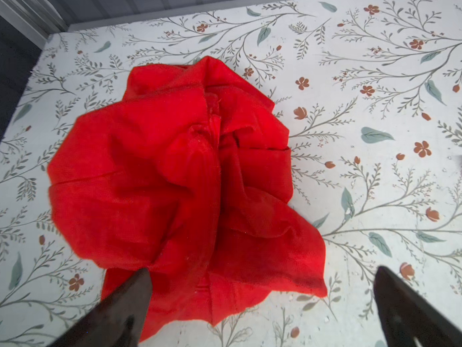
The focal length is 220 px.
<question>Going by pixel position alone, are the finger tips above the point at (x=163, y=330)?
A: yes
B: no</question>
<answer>A: yes</answer>
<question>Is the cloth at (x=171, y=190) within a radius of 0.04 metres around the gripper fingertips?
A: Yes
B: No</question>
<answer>B: No</answer>
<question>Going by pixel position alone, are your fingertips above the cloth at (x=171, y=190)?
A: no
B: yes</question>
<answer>A: no</answer>
